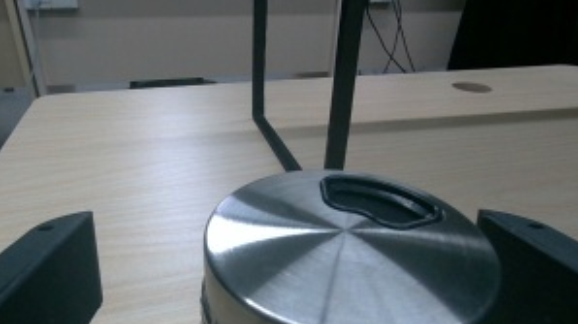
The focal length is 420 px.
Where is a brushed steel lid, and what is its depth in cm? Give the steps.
Location: (342, 274)
Edges: (200, 297), (497, 297)
Span in the image = 497 − 200 = 297 px
True span ≈ 5.2 cm
Distance from the camera = focal length × true span ÷ span in the image = 420 × 5.2 ÷ 297 = 7.4 cm
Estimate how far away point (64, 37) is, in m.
1.50
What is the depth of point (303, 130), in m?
0.42
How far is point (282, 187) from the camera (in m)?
0.10
